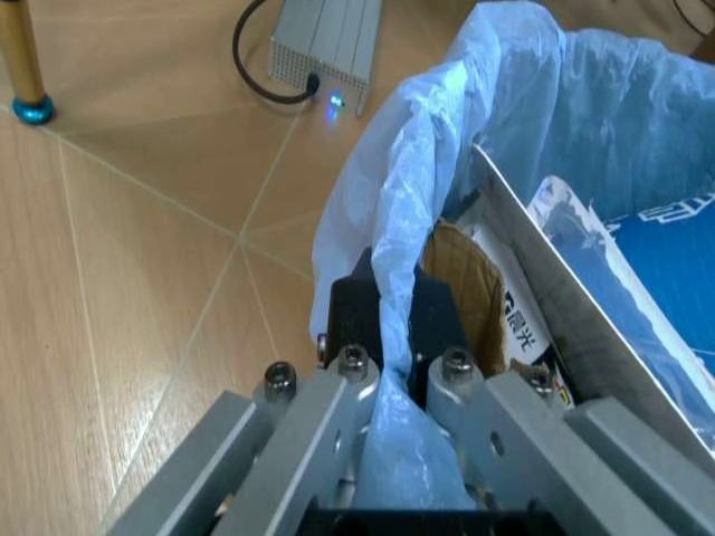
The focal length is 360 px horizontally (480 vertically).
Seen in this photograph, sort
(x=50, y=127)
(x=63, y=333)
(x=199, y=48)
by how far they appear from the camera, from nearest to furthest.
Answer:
(x=63, y=333)
(x=50, y=127)
(x=199, y=48)

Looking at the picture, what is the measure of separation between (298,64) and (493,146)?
0.384 meters

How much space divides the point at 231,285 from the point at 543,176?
11.57 inches

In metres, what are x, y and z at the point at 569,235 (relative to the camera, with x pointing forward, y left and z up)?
(0.164, -0.098, 0.012)

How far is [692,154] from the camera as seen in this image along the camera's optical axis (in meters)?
0.153

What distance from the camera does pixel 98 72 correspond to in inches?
16.48

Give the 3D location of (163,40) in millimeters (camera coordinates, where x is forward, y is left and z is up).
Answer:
(465, 247, 224)

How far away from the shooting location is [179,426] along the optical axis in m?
0.307

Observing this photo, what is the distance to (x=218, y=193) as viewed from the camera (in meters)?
0.402

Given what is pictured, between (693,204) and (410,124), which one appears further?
(693,204)

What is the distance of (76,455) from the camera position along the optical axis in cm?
27.7

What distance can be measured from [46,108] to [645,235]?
1.674 feet

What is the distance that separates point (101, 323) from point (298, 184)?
8.99 inches

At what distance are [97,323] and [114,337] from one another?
0.018 metres

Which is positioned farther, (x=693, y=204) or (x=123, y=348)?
(x=123, y=348)

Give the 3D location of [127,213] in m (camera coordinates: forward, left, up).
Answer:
(0.363, 0.229, 0.043)

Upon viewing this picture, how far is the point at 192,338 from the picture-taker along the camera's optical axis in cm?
33.6

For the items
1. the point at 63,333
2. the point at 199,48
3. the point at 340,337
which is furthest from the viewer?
the point at 199,48

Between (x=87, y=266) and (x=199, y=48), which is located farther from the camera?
(x=199, y=48)

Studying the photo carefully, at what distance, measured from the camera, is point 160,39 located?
18.28 inches

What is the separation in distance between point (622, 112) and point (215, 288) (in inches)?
13.15

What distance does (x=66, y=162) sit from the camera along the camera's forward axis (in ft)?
1.199

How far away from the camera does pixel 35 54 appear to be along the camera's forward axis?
0.340 m
